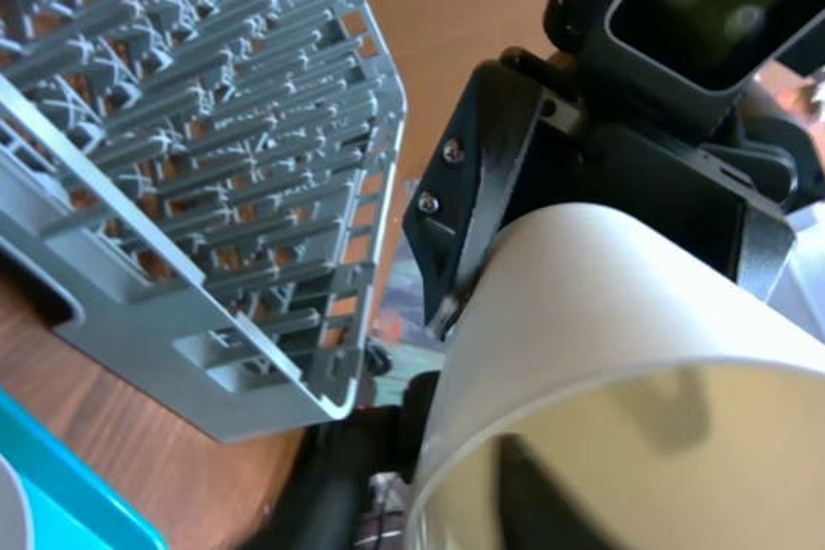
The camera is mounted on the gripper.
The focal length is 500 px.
pointing at the teal tray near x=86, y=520: required horizontal and vertical move
[meters]
Left 0.189 m, down 0.166 m
Forward gap along the gripper's pointing direction between gripper tips and the teal tray (meters)?
0.111 m
